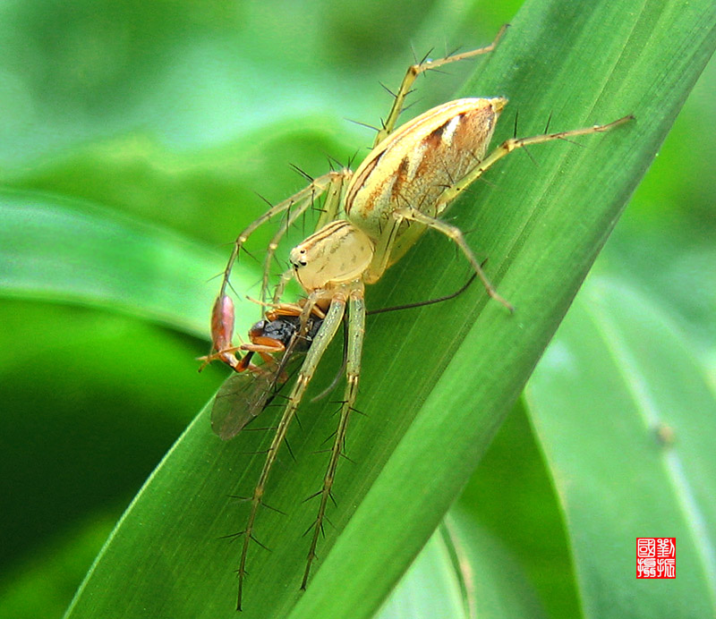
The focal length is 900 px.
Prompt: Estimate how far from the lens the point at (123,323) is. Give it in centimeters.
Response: It's roughly 3.5 cm from the lens.

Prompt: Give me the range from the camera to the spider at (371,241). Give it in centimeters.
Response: Depth: 3.7 cm.

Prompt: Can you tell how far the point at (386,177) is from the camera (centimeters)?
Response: I'd estimate 3.6 cm.

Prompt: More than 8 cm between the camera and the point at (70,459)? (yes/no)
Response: No

